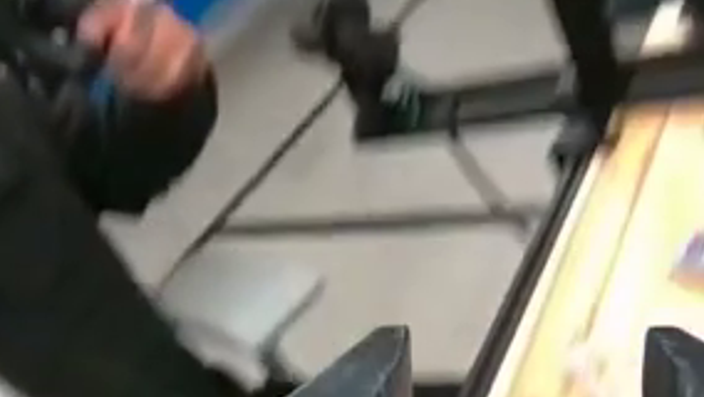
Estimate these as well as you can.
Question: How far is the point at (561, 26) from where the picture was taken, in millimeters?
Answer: About 636 millimeters.

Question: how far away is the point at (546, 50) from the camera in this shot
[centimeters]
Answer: About 250.9 centimeters.

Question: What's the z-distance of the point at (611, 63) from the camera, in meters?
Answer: About 0.647 meters.

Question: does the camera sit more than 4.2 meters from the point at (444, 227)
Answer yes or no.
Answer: No.

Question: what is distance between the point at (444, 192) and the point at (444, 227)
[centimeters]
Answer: About 15.5 centimeters.

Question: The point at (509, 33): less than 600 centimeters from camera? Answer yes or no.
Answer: Yes.

